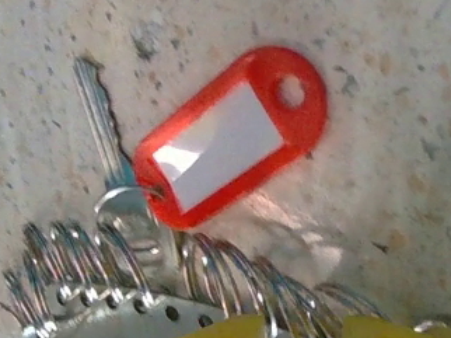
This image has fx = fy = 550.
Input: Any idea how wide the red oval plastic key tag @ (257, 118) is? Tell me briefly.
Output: Approximately 2.1 centimetres.
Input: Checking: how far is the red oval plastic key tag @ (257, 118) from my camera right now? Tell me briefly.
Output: Depth: 10.5 centimetres.
